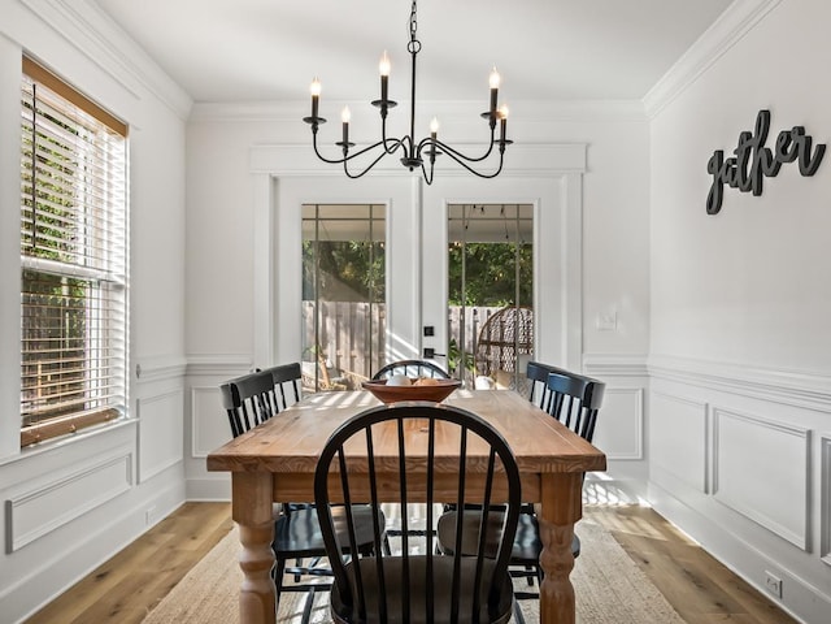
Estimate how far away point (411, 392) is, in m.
2.17
